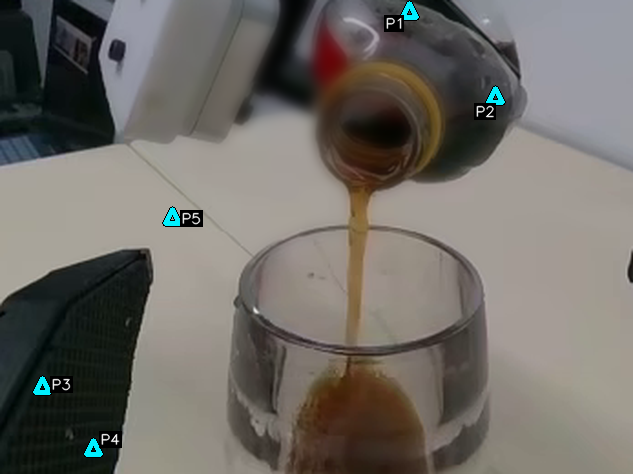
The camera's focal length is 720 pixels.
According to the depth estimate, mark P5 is sixty centimetres from the camera.
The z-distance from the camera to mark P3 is seven centimetres.
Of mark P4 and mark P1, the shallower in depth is mark P4.
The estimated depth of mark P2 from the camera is seventeen centimetres.
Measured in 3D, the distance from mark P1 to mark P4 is thirteen centimetres.
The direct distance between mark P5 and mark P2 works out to forty-six centimetres.
